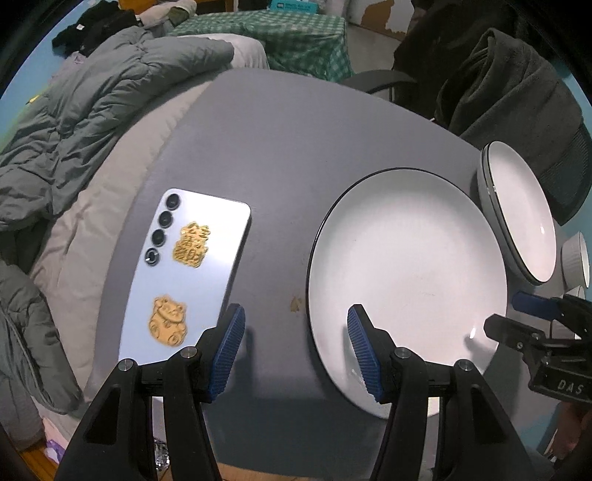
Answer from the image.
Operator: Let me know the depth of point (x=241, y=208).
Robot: about 14.0 cm
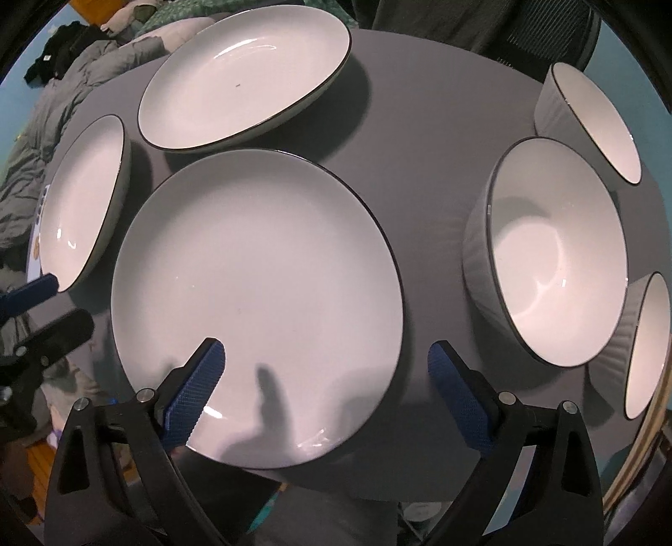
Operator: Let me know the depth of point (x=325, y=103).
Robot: about 13.6 cm
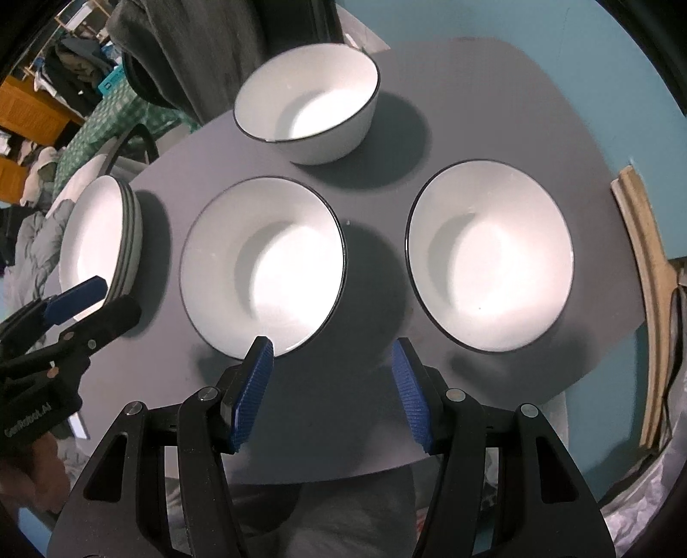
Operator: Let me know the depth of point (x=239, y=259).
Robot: about 20.1 cm
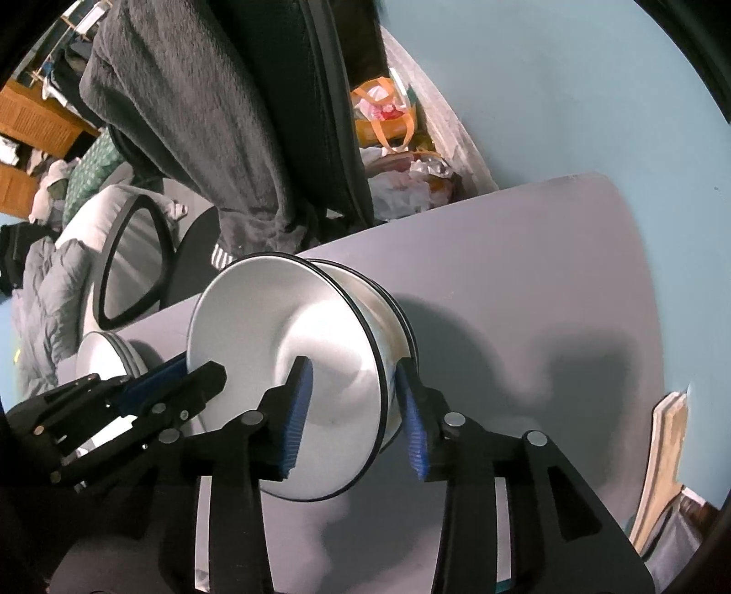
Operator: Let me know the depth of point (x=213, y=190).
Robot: about 40.3 cm
